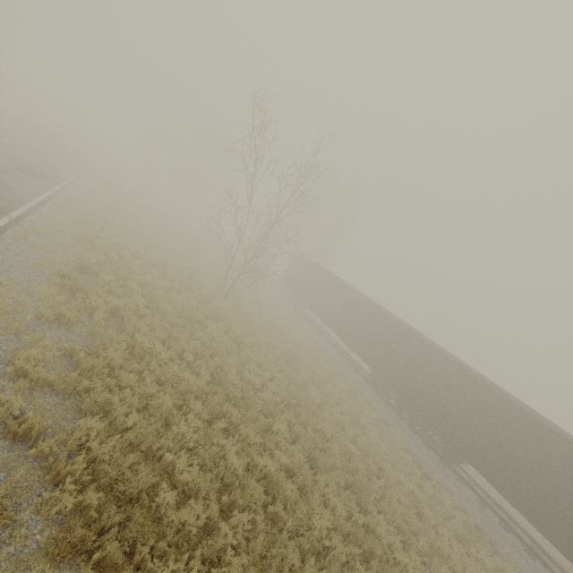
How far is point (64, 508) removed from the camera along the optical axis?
4.03m

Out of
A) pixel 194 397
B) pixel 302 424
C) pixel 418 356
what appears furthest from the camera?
pixel 418 356

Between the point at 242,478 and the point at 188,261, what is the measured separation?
49.9 ft

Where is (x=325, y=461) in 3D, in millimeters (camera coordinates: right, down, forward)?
(1224, 5503, 9008)

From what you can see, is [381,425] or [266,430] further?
[381,425]

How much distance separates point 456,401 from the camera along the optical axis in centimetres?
1526

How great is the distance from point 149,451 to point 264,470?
282cm

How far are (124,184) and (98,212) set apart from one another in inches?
674

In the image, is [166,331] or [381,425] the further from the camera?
[381,425]

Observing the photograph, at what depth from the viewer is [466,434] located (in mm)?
14391

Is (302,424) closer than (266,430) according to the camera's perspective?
No

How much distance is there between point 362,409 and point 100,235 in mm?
16316

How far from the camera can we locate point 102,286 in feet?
33.9

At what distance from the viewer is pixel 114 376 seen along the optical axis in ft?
23.7

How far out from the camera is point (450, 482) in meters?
14.0

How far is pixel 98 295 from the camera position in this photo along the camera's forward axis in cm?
931

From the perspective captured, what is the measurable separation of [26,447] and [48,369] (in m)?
1.90

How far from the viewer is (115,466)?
16.3 ft

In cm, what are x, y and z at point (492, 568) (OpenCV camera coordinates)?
(705, 965, 979)

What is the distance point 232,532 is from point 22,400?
179 inches

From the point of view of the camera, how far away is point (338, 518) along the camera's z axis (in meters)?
7.17

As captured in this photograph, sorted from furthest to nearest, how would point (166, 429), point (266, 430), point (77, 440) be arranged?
point (266, 430), point (166, 429), point (77, 440)
